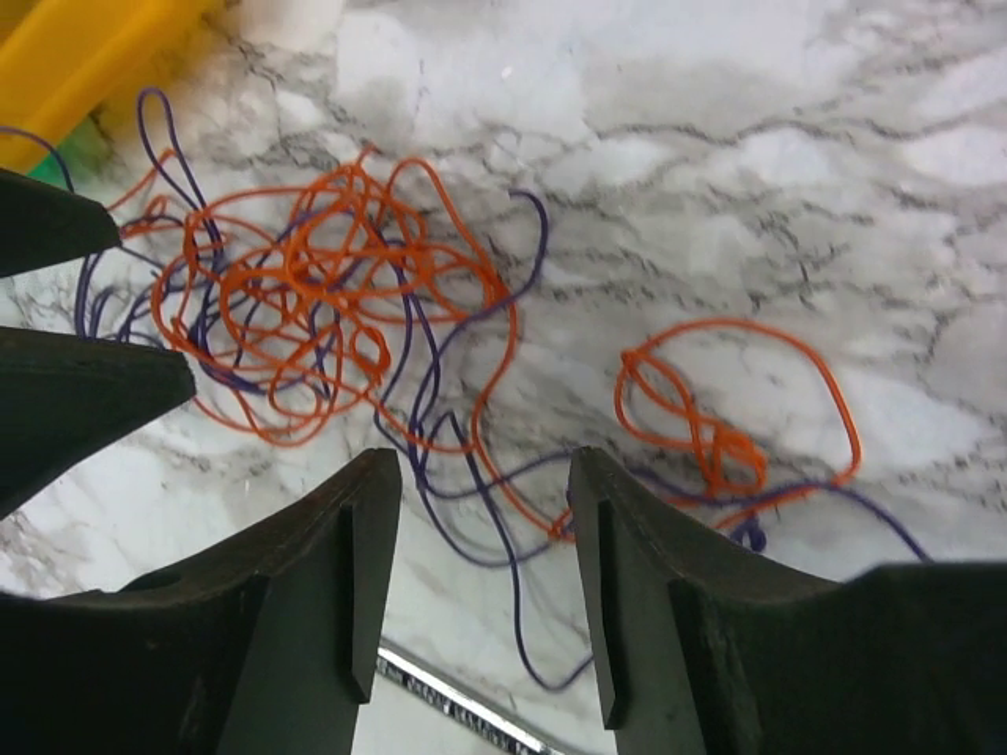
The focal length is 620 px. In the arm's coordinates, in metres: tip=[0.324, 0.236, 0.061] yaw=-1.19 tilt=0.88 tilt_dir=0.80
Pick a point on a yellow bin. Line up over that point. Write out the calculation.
Yellow bin: at (68, 51)
Where the gripper would land: (552, 432)
Offset right in the image ≈ -0.156 m
Offset up in the image ≈ 0.127 m
Image right, in the arm's axes = (cos(yaw), sin(yaw)) = (cos(-1.19), sin(-1.19)) = (0.372, -0.928)
Image up, in the arm's axes = (-sin(yaw), cos(yaw)) = (0.928, 0.372)
Move = offset right * image right + offset up * image up = -0.156 * (0.372, -0.928) + 0.127 * (0.928, 0.372) = (0.060, 0.192) m
Target = tip + move = (0.324, 0.236) + (0.060, 0.192) = (0.384, 0.428) m
Length of the move = sqrt(0.060^2 + 0.192^2) = 0.201 m
Already lined up (within 0.02 m)? 0.201 >= 0.02, so no
